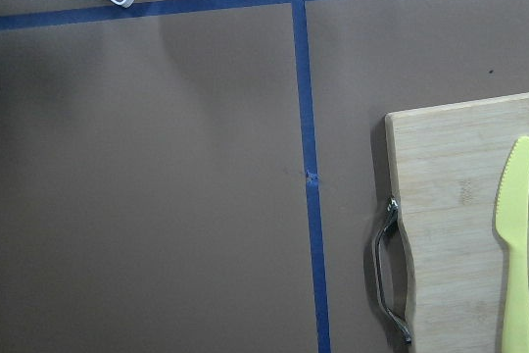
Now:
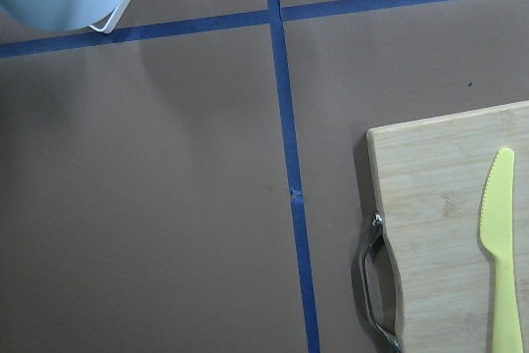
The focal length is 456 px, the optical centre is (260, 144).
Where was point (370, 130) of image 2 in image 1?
[389, 115]
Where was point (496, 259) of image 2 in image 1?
[510, 248]
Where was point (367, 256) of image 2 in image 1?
[381, 241]
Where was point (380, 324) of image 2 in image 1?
[391, 309]
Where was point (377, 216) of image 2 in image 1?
[393, 201]
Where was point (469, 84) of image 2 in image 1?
[490, 71]
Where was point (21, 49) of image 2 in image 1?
[37, 20]
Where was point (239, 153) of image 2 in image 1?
[255, 133]
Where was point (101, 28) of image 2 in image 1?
[120, 1]
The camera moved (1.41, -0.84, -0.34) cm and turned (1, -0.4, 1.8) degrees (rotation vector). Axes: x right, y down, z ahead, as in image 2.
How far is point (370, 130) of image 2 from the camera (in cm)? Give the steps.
Match in image 1: (389, 115)
Lens distortion: small
Without the rotation = (389, 115) rotated by (-1, 0.4, -1.8) degrees = (391, 119)
Disparity in x = 391 - 370 = 21 px
Pixels from centre = 391 - 260 = 131 px
Depth = (focal length * move right - pixels from centre * move ahead) / disparity = (456 * 1.41 - 131 * (-0.34)) / 21 = (642.96 - (-44.54)) / 21 = 687.5 / 21 = 32.7 cm
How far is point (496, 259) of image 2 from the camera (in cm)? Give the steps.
Match in image 1: (510, 248)
Lens distortion: small
Without the rotation = (510, 248) rotated by (-1, 0.4, -1.8) degrees = (518, 249)
Disparity in x = 518 - 496 = 22 px
Pixels from centre = 518 - 260 = 258 px
Depth = (focal length * move right - pixels from centre * move ahead) / disparity = (456 * 1.41 - 258 * (-0.34)) / 22 = (642.96 - (-87.72)) / 22 = 730.68 / 22 = 33.2 cm
